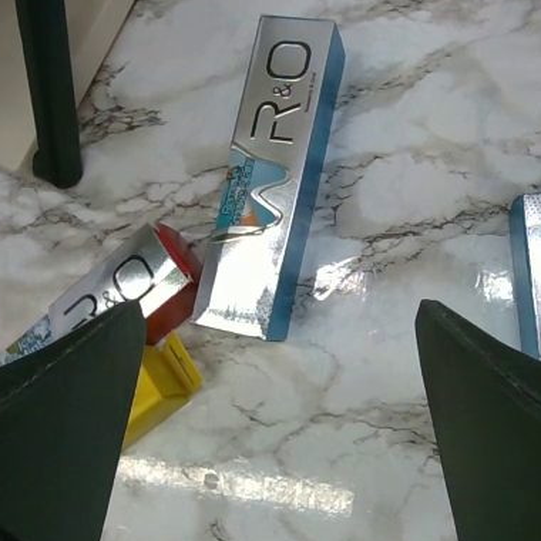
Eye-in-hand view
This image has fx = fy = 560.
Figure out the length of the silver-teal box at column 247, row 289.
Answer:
about 7.2 inches
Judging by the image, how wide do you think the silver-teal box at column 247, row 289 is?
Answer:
about 2.1 inches
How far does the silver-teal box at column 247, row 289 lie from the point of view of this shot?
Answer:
about 12.0 inches
